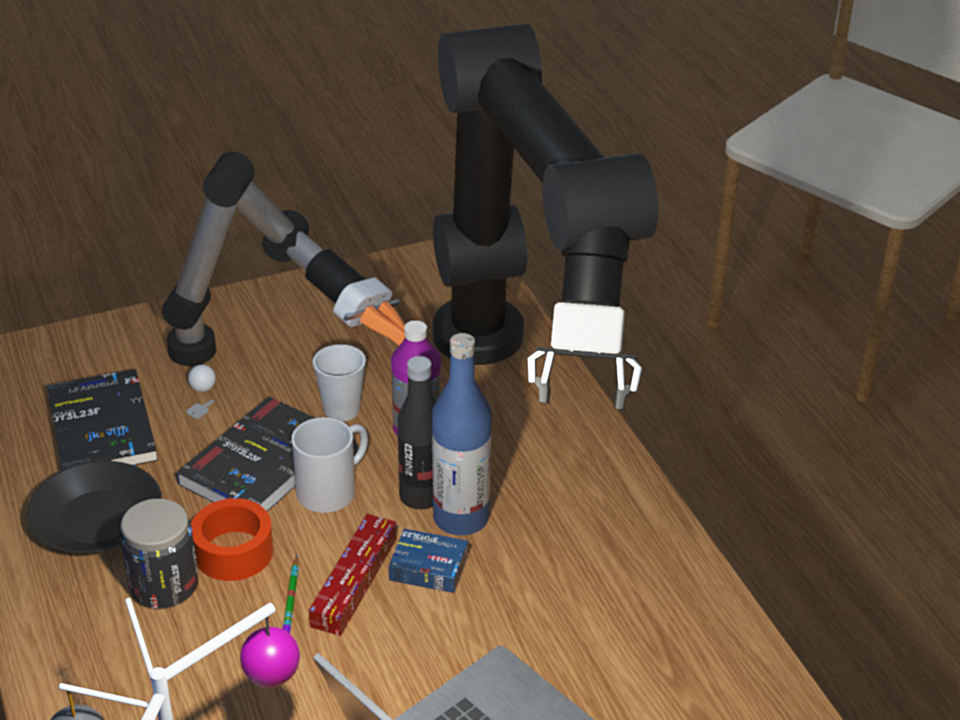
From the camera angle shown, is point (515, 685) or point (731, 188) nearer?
point (515, 685)

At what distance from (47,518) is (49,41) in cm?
273.3

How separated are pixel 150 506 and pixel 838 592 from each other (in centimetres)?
144.6

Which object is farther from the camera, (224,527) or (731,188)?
(731,188)

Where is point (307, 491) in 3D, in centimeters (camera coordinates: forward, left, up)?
(222.0, 23.2, -17.7)

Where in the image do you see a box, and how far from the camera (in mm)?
(352, 575), 2100 mm

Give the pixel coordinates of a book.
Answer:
(101, 420)

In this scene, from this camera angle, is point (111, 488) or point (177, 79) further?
point (177, 79)

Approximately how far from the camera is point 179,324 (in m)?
2.434

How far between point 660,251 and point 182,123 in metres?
1.320

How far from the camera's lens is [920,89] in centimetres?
447.5

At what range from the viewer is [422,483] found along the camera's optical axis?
2.214 meters

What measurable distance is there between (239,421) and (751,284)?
68.15 inches

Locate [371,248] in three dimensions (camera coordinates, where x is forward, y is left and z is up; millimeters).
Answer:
(3854, 254, 261)

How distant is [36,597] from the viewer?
210.9cm

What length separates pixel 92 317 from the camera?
101.21 inches

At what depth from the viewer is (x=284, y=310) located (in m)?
2.591

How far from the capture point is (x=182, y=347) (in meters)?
2.458

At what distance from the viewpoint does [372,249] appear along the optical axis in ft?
12.635
